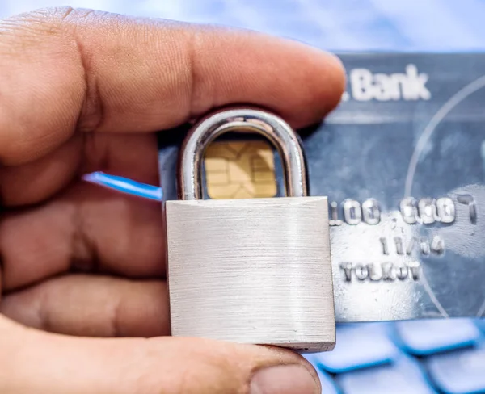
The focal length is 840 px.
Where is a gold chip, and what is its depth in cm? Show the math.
Position in the image: (240, 169)
Opposite edges: (205, 168), (274, 172)
Size in the image = √((274 − 205)² + (172 − 168)²) = 69 px
True size ≈ 1.4 cm
Distance from the camera = focal length × true size / size in the image = 840 × 1.4 / 69 = 17.0 cm
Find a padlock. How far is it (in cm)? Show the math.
Position in the image: (250, 249)
Opposite edges: (221, 111), (269, 343)
Size in the image = √((269 − 221)² + (343 − 111)²) = 237 px
True size ≈ 4.1 cm
Distance from the camera = focal length × true size / size in the image = 840 × 4.1 / 237 = 14.5 cm
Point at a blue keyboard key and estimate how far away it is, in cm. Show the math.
Position in the image: (358, 348)
Opposite edges: (315, 362), (389, 338)
Size in the image = √((389 − 315)² + (362 − 338)²) = 78 px
True size ≈ 1.6 cm
Distance from the camera = focal length × true size / size in the image = 840 × 1.6 / 78 = 17.2 cm
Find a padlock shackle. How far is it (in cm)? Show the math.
Position in the image: (240, 126)
Opposite edges: (180, 152), (301, 147)
Size in the image = √((301 − 180)² + (152 − 147)²) = 121 px
True size ≈ 2.3 cm
Distance from the camera = focal length × true size / size in the image = 840 × 2.3 / 121 = 16.0 cm
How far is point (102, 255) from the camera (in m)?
0.176
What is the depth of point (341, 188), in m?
0.169
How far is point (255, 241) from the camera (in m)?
0.146
